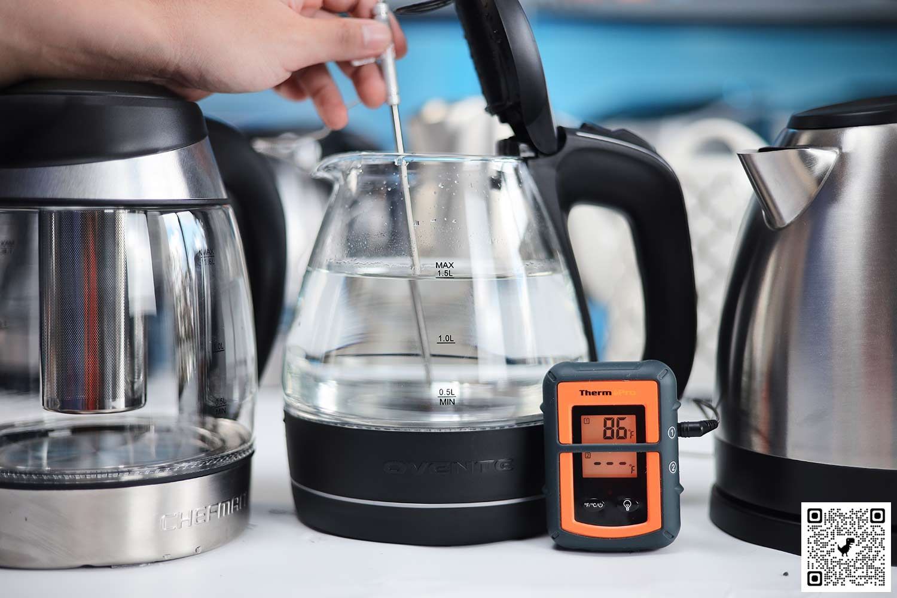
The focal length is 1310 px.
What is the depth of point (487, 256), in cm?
71.4
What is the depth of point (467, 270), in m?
0.708
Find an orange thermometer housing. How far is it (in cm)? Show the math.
Location: (612, 455)
Edge pixels: (606, 362), (615, 551)
Size in pixels = sqrt((615 - 606)^2 + (551 - 362)^2) = 189 px
True size ≈ 9.8 cm
Depth = focal length * true size / size in pixels = 1310 * 9.8 / 189 = 67.9 cm
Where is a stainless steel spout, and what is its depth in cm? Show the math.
Location: (787, 179)
Edge pixels: (757, 197), (838, 150)
Size in pixels = sqrt((838 - 757)^2 + (197 - 150)^2) = 94 px
True size ≈ 4.9 cm
Depth = focal length * true size / size in pixels = 1310 * 4.9 / 94 = 68.3 cm
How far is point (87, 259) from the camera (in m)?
0.663
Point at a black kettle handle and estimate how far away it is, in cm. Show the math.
Location: (649, 224)
Edge pixels: (579, 129), (690, 371)
Size in pixels = sqrt((690 - 579)^2 + (371 - 129)^2) = 266 px
True size ≈ 15.4 cm
Depth = focal length * true size / size in pixels = 1310 * 15.4 / 266 = 75.8 cm
